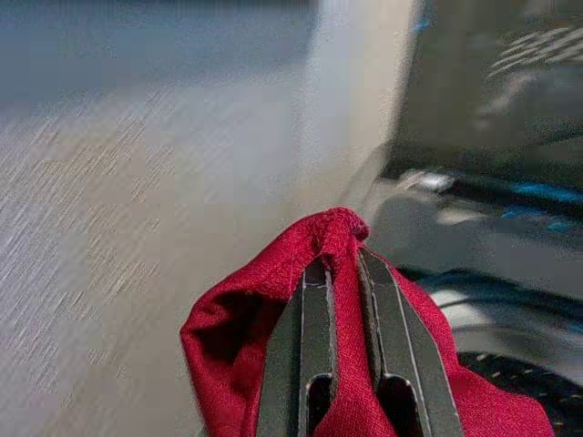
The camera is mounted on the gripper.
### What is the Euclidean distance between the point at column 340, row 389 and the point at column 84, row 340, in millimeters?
241 millimeters.

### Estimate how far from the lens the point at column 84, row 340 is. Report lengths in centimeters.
24.9 centimeters.

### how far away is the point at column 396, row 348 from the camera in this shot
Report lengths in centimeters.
7.2 centimeters.

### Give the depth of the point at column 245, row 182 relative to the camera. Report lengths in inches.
17.6 inches.

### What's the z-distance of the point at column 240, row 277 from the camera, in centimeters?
10.6 centimeters.

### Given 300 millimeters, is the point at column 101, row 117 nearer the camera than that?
Yes.

